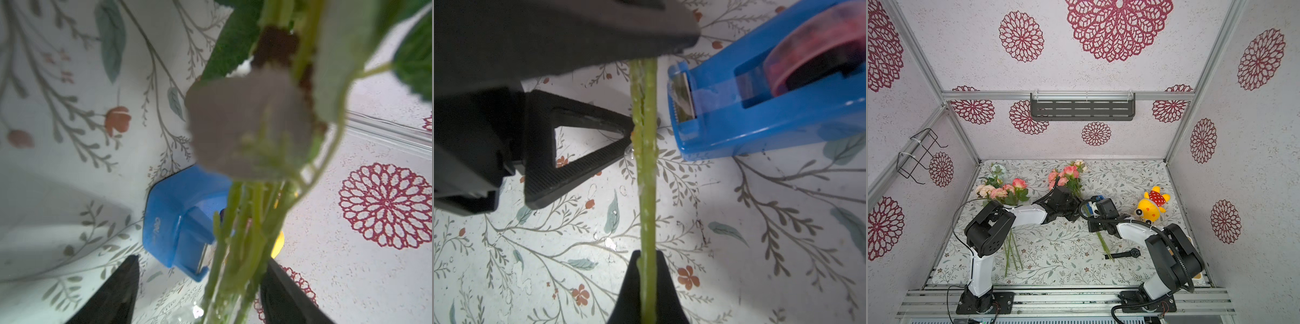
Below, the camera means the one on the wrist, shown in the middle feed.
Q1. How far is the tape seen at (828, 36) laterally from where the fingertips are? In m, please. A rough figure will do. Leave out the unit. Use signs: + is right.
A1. 0.07

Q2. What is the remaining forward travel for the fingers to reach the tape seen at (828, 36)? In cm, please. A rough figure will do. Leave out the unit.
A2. 2

